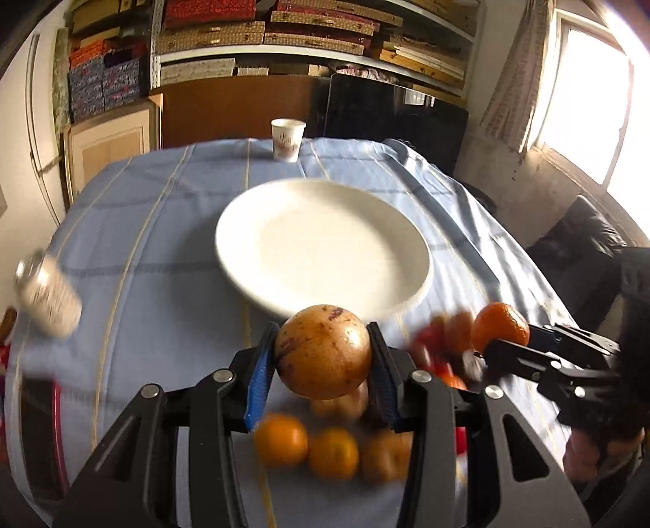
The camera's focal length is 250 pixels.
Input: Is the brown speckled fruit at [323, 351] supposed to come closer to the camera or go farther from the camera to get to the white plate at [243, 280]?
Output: farther
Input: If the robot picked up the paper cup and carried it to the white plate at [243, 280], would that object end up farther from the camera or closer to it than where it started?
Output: closer
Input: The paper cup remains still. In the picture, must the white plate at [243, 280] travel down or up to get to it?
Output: up
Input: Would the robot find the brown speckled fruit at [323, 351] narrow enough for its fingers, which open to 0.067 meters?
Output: yes
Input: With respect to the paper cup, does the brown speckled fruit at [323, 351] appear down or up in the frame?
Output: down
